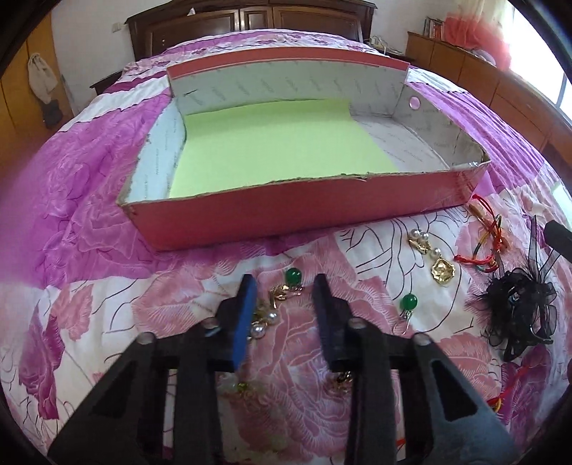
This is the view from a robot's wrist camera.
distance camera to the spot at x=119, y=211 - 15 cm.
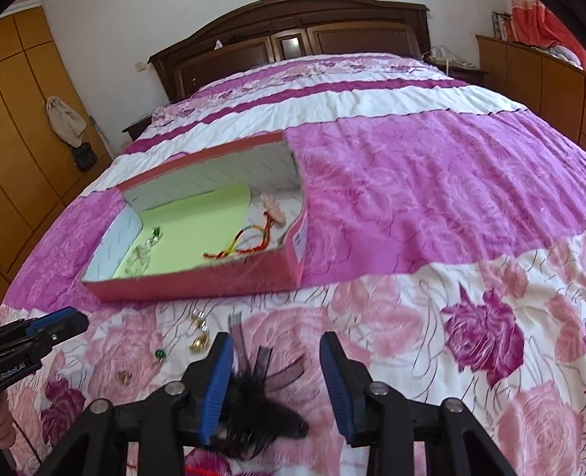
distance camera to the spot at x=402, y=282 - 21 cm.
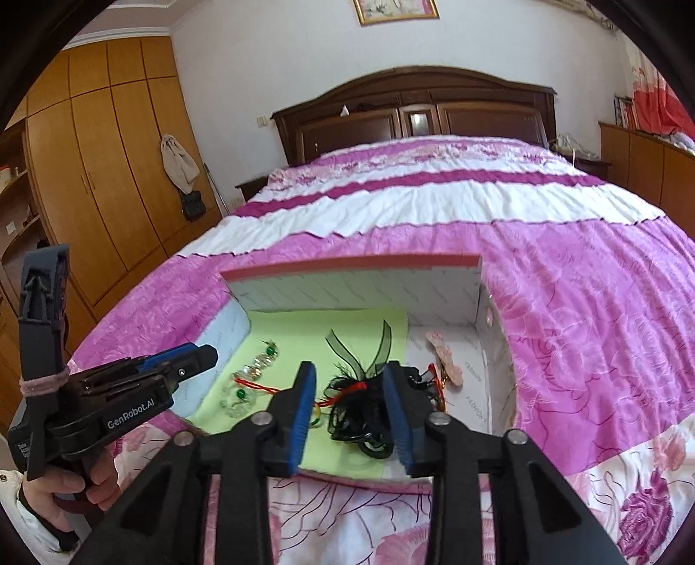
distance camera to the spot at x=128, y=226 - 138 cm.
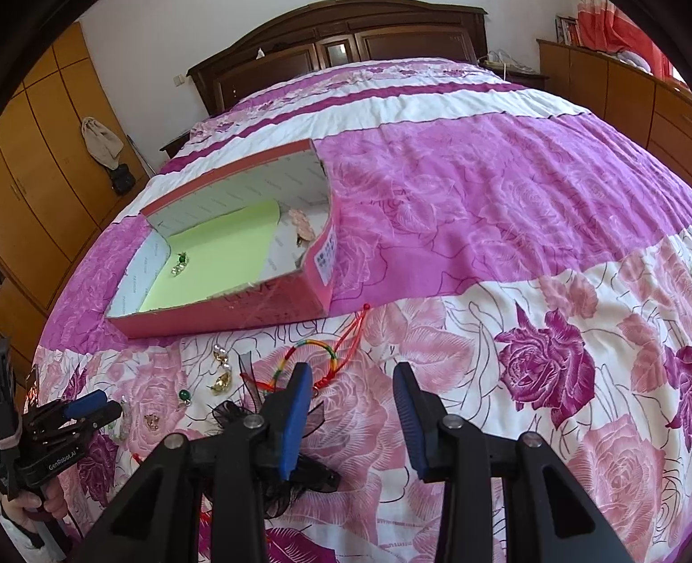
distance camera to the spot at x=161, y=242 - 34 cm.
